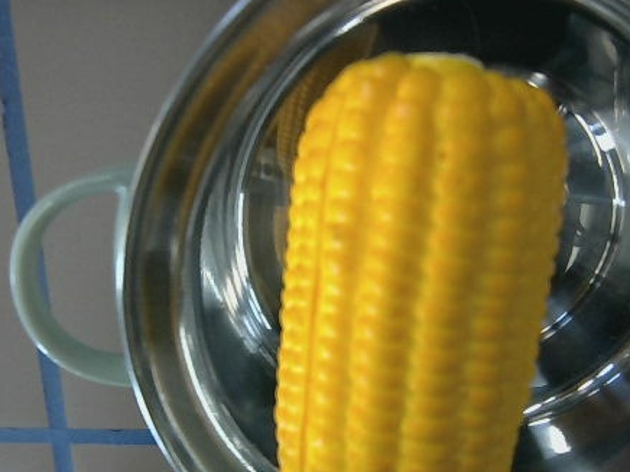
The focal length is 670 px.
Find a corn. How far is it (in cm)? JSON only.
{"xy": [428, 188], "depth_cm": 10.9}
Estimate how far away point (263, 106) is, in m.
0.188
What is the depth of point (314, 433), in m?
0.125
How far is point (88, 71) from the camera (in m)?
0.303
